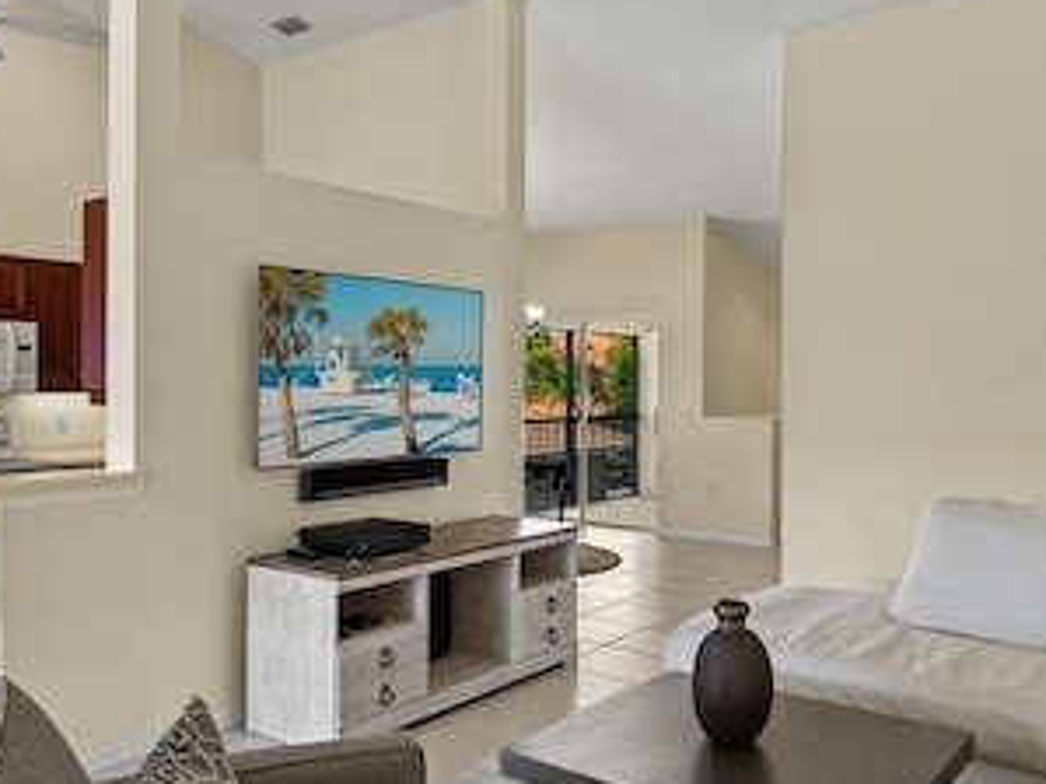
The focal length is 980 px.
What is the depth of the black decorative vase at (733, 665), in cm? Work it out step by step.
Edges: (733, 598), (732, 751)
Real span ~ 35.4 cm
Apparent span = sqrt((733 - 732)**2 + (751 - 598)**2) = 153 px
Distance from the camera = focal length * real span / apparent span = 980 * 35.4 / 153 = 226.7 cm
